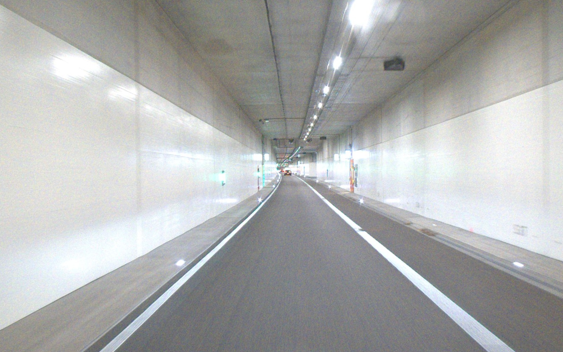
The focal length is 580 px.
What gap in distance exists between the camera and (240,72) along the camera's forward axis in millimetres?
20684

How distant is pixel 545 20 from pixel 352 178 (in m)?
34.0

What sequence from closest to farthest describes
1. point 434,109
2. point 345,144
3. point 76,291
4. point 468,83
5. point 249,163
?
point 76,291 < point 468,83 < point 434,109 < point 249,163 < point 345,144

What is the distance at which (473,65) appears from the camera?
48.4 ft

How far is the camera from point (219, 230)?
15217 mm

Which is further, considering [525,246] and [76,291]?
[525,246]

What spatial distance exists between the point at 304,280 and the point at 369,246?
3.95 meters

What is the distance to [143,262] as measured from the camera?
9866 millimetres

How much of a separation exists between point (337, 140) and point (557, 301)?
52096 mm

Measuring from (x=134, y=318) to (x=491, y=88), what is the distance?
1030 cm

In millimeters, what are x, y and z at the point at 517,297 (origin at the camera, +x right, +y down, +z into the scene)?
(2943, 1447, 7077)

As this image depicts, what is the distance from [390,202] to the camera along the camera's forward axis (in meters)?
27.9

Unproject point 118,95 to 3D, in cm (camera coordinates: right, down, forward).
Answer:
(-259, -122, 936)

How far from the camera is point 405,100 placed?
23720 mm

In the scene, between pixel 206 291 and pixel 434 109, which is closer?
pixel 206 291

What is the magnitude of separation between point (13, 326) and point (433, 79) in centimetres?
1611

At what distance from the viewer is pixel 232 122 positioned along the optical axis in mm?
26841

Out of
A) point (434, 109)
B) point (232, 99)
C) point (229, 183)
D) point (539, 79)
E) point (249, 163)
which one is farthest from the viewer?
point (249, 163)

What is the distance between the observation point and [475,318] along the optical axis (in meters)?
6.06

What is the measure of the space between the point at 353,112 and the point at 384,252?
25.4m

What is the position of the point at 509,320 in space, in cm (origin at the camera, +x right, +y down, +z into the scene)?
(239, 145, 595)

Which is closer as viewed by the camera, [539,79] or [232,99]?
[539,79]

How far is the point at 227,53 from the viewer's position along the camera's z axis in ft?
56.9
